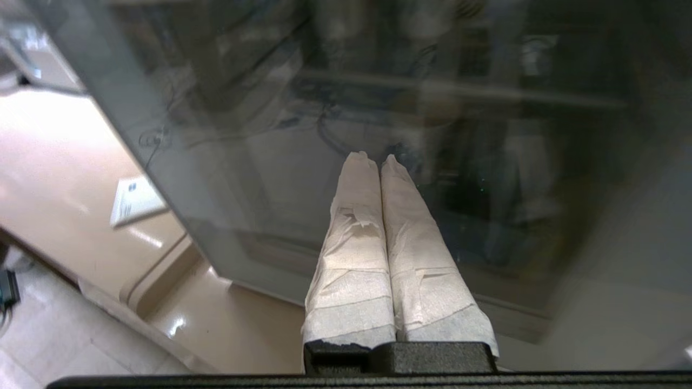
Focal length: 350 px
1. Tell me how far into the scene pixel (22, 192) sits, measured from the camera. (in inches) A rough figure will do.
approx. 23 inches
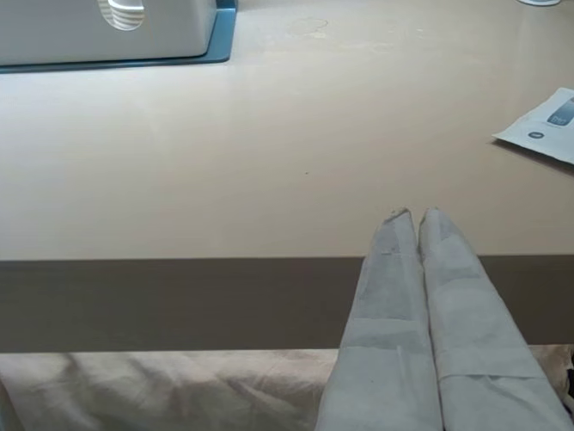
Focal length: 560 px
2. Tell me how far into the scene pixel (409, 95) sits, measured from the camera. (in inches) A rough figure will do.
approx. 21 inches
